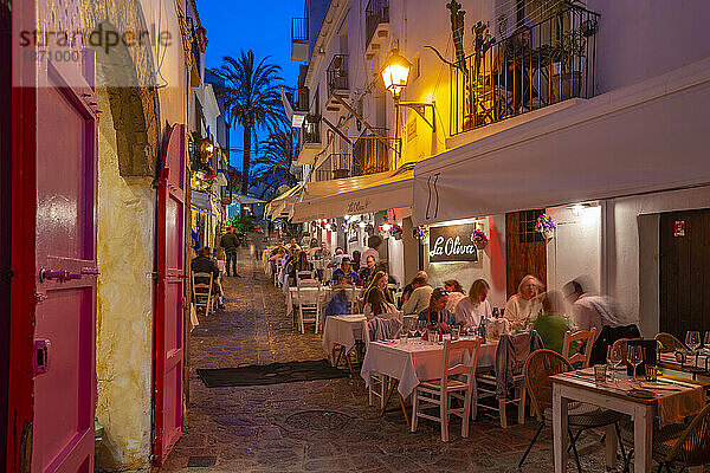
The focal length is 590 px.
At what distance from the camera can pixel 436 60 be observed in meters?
12.8

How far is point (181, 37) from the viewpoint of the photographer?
6812 millimetres

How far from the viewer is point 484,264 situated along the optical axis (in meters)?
11.5

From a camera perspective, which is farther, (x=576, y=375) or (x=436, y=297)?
(x=436, y=297)

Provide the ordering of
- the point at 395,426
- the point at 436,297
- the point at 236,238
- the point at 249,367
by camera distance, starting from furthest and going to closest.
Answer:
the point at 236,238 > the point at 249,367 > the point at 436,297 > the point at 395,426

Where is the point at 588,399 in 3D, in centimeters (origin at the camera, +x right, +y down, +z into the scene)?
(184, 128, 464)

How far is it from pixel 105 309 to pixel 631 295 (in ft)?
22.1

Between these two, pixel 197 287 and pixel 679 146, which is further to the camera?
pixel 197 287

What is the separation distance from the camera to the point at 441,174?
438 cm

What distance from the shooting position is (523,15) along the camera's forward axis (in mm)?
10141

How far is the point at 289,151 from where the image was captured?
4447 centimetres

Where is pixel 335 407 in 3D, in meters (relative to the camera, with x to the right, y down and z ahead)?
(-0.25, 2.16, 7.43)

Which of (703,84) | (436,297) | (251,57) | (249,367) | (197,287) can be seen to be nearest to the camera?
(703,84)

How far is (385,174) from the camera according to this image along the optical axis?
9.70m

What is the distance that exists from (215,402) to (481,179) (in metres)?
5.25

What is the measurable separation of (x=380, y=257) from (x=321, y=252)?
6.08m

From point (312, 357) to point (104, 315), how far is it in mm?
5653

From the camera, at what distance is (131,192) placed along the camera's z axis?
526 cm

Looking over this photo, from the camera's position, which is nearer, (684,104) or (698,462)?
(684,104)

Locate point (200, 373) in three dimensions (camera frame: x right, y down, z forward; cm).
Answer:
(-244, 216, 929)

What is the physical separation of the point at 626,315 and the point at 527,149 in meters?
5.73

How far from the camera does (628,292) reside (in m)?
8.23

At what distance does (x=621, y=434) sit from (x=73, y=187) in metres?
4.66
